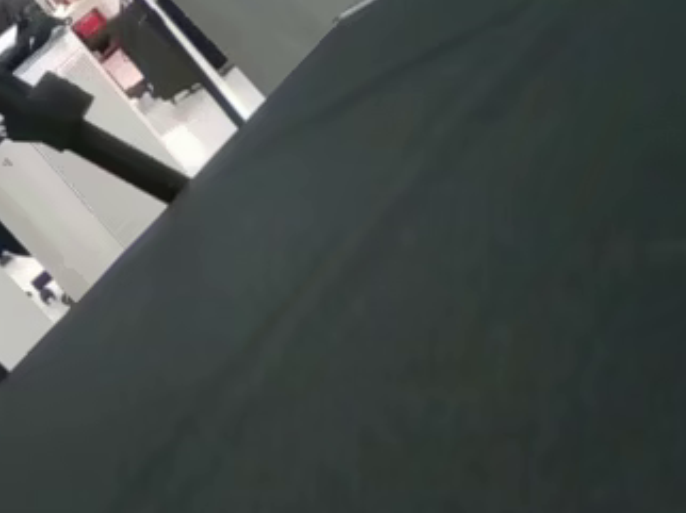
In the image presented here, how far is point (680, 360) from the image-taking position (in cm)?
23.7

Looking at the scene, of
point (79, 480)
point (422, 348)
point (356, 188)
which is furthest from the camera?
point (356, 188)

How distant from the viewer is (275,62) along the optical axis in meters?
2.148

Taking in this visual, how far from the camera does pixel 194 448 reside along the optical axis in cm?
36.1

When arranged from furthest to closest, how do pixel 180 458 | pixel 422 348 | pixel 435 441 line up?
1. pixel 180 458
2. pixel 422 348
3. pixel 435 441

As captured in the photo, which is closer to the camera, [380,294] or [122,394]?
[380,294]

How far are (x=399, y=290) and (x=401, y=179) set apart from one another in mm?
89

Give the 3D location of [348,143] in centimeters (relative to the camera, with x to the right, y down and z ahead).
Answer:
(0.2, -4.5, 52.7)

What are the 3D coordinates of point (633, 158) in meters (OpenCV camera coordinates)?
(0.070, -0.023, 0.324)

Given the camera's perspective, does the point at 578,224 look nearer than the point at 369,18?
Yes

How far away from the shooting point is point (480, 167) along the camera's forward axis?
395 mm

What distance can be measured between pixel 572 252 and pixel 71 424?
0.748ft

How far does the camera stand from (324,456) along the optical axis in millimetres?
301

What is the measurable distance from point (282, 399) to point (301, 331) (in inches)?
1.54

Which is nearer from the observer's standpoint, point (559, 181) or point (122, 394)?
point (559, 181)

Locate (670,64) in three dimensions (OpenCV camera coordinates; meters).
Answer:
(0.087, -0.051, 0.361)

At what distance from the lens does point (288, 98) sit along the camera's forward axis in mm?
697

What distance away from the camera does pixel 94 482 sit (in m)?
0.395

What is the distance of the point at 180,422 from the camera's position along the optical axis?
38.7 cm

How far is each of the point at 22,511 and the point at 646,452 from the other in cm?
25.6

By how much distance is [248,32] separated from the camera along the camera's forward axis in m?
2.150

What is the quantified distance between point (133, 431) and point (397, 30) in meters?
0.299

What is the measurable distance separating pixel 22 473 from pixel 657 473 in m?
0.294
